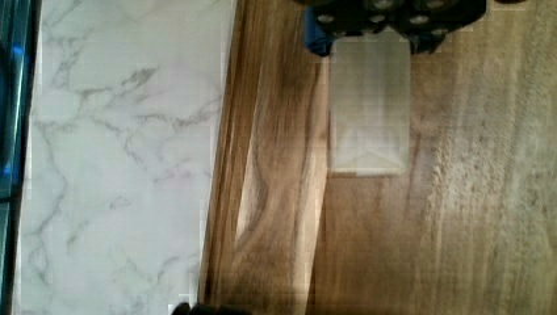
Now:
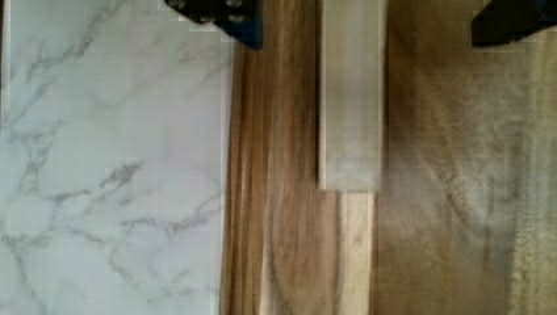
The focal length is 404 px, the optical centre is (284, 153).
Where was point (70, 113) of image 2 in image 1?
[100, 22]
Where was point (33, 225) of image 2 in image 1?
[62, 113]
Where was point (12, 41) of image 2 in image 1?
out of view
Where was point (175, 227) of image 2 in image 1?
[181, 123]
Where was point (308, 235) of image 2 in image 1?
[285, 131]
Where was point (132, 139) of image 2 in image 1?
[151, 48]
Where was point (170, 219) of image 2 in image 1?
[177, 116]
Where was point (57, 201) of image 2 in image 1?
[83, 95]
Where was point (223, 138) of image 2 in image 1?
[226, 52]
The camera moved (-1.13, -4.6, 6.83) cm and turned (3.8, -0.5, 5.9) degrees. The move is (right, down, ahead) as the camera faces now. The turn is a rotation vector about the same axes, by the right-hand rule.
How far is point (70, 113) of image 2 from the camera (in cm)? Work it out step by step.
In image 1: (100, 22)
Lens distortion: small
With the camera's turn undone = (100, 22) rotated by (-3.8, 0.5, -5.9) degrees = (97, 70)
Parallax in y = 70 − 113 = -43 px
Pixels from centre = 70 − 153 = -83 px
Depth = (focal length × move down − pixels from centre × move ahead) / parallax = (404 × (-4.6) − (-83) × 6.83) / (-43) = (-1858.4 − (-566.89)) / (-43) = -1291.51 / (-43) = 30.0 cm
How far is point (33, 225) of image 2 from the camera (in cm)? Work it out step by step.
In image 1: (62, 113)
Lens distortion: small
With the camera's turn undone = (62, 113) rotated by (-3.8, 0.5, -5.9) degrees = (66, 163)
Parallax in y = 163 − 225 = -62 px
Pixels from centre = 163 − 153 = 10 px
Depth = (focal length × move down − pixels from centre × move ahead) / parallax = (404 × (-4.6) − 10 × 6.83) / (-62) = (-1858.4 − 68.3) / (-62) = -1926.7 / (-62) = 31.1 cm
